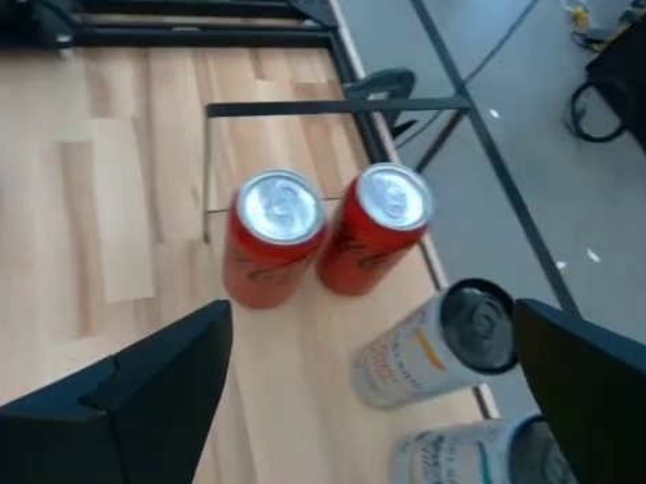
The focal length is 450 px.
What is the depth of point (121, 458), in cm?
6.2
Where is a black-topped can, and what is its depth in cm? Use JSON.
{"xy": [444, 348], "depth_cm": 23.6}
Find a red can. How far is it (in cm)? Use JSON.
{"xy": [386, 208], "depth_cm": 30.2}
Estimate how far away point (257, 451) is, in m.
0.33
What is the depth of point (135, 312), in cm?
38.8
